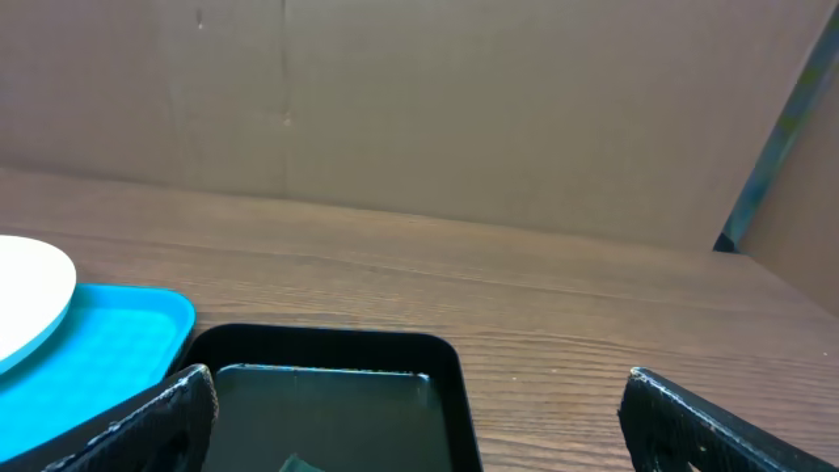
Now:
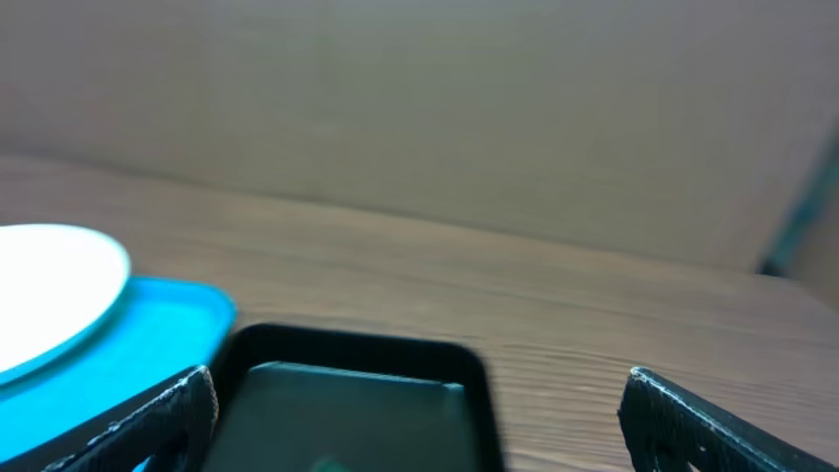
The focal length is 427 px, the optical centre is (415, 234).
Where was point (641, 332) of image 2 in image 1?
[608, 312]
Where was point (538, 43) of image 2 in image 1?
[499, 30]
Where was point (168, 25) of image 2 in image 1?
[112, 15]
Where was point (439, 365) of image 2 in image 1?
[412, 356]
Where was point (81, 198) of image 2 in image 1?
[25, 202]
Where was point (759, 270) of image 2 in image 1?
[716, 247]
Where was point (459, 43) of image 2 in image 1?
[420, 31]
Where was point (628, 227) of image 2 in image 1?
[593, 211]
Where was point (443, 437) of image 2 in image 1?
[418, 428]
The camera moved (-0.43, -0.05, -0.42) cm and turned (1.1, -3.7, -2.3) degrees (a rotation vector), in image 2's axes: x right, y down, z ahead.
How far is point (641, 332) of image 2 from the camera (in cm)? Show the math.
Same point in image 1: (608, 312)
Lens distortion: small
Corrected for the turn = (608, 312) rotated by (-1.1, 3.7, 2.3) degrees = (639, 332)
Parallax in x = 639 - 641 = -2 px, too small to triangulate
Depth by eye ≈ 45.3 cm
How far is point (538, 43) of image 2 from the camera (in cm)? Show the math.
Same point in image 1: (499, 30)
Lens distortion: small
Corrected for the turn = (499, 30) rotated by (-1.1, 3.7, 2.3) degrees = (535, 41)
Parallax in x = 535 - 538 = -3 px, too small to triangulate
Depth by eye ≈ 52.0 cm
